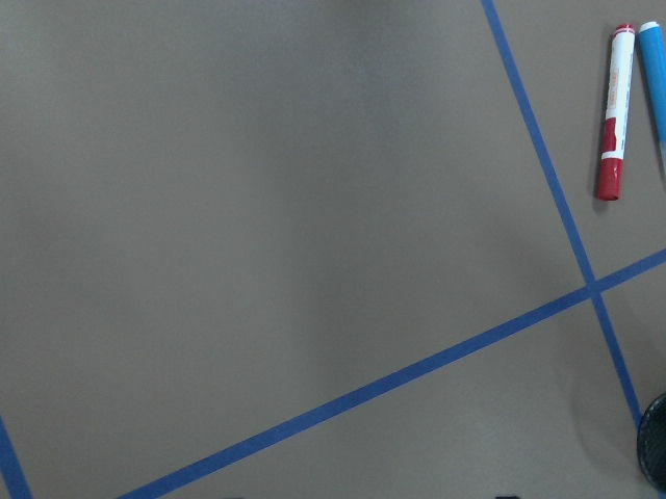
Depth of pixel (379,352) from the viewer? Approximately 326 mm
What's the depth of pixel (547,279) in this frame? Approximately 362 mm
What's the range from the camera to pixel (54,240)? Approximately 282 mm
Say the depth of pixel (476,457). Approximately 339 mm
